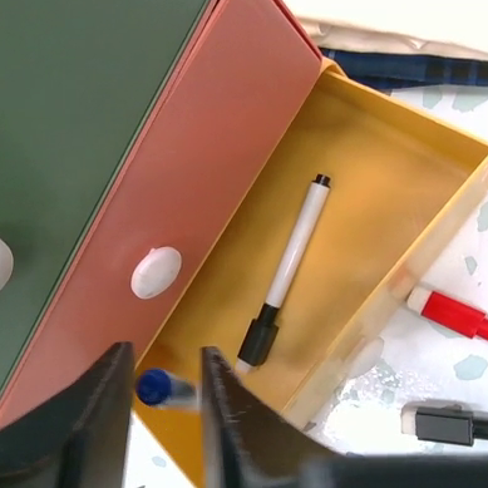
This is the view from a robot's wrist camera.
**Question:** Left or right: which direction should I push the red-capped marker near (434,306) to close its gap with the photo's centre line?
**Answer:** left

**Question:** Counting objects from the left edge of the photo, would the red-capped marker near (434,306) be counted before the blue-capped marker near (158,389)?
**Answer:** no

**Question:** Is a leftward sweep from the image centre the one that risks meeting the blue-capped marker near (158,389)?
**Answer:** yes

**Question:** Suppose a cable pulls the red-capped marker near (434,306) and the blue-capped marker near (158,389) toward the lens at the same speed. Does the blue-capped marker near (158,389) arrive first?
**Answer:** yes

